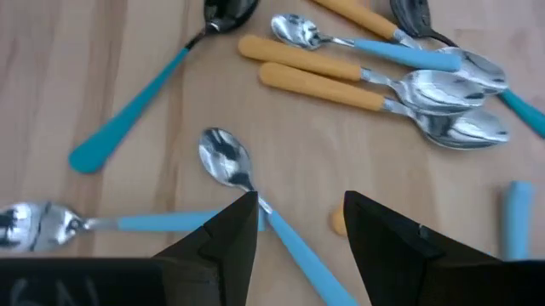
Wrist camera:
Give me the depth of the blue handle @ (305, 255). Round it.
I'd say 17 cm.

Looking at this photo, would you say the surface at (234, 257) is nearer to the camera than the surface at (169, 108)? Yes or no?
Yes.

the camera and the surface at (410, 167) less than 27 cm apart? Yes or no?
Yes.

I need the actual distance from the surface at (169, 108) to the blue handle @ (305, 255), not the on-screen one. Round it.
Best guess: 14 cm.

How much distance separates the camera from the surface at (26, 29)? Round it.
It's about 20 cm away.

Am I right that the surface at (315, 257) is closer to the camera than the surface at (282, 81), or not? Yes or no?
Yes.

camera to the surface at (23, 162) distance pls
Round it.
Its depth is about 17 cm.

